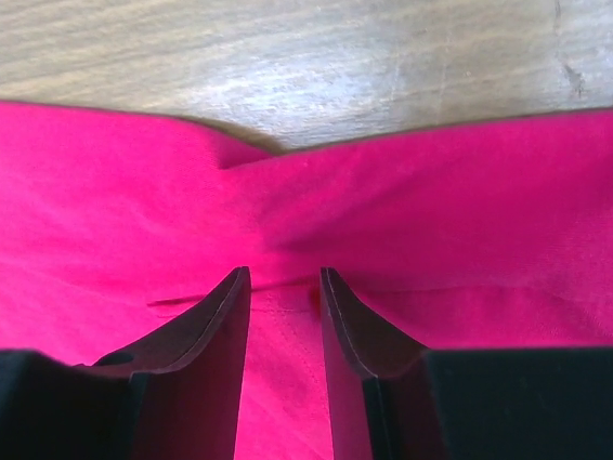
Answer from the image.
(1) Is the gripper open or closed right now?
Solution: Partly open
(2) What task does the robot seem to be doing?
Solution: It looks like it's handling or folding some fabric on a table.
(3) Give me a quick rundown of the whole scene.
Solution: A bright pink cloth is spread over a wood-grain surface, with some folds and creases in it. Two black gripper fingers reach in from the bottom of the view, over the fabric. Bare wood shows along the top.
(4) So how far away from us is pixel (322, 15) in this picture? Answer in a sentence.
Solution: Measured from the camera, pixel (322, 15) is 13.8 centimetres away.
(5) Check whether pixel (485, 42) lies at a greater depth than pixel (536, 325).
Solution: No.
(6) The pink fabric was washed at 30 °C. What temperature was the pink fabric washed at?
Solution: It was washed at 30 °C.
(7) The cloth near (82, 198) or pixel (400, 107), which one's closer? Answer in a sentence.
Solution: Of pixel (400, 107) and the cloth near (82, 198), nearest the camera position is pixel (400, 107).
